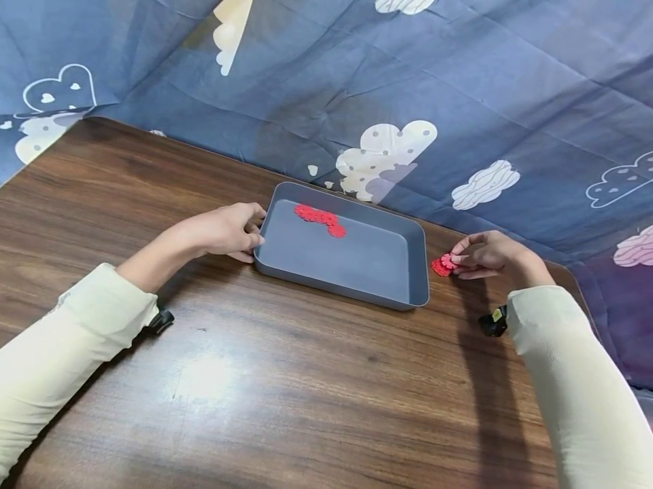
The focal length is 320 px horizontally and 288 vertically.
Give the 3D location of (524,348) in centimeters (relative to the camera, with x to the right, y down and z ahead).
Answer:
(22.5, 13.2, 38.6)

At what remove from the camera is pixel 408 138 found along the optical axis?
497 mm

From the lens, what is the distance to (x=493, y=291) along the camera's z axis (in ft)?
1.960

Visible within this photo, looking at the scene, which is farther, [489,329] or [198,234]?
[489,329]

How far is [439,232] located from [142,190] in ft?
1.806

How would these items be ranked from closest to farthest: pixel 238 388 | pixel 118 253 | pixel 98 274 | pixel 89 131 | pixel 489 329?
pixel 98 274 → pixel 238 388 → pixel 118 253 → pixel 489 329 → pixel 89 131

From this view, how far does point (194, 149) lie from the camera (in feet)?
1.853

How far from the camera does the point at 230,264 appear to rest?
0.451 m

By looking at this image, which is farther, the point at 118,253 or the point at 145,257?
the point at 118,253

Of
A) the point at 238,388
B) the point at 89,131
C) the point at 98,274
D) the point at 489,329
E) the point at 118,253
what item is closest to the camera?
the point at 98,274

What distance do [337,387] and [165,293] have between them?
25.6 cm

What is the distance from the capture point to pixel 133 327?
301 mm

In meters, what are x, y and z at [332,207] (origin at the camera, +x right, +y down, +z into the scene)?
(0.009, -0.073, 0.583)

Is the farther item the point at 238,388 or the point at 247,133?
the point at 247,133

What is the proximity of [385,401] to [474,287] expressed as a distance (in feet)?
0.958

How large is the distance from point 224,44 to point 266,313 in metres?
0.407

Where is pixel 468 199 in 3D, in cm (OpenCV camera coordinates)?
(25.0, -9.0, 59.4)

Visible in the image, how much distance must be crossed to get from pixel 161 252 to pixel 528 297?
1.367 feet

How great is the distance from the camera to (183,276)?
42.1 centimetres

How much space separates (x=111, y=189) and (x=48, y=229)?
106mm

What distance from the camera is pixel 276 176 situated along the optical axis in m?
0.592

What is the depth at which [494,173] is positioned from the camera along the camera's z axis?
539 mm

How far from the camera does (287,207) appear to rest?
21.63 inches
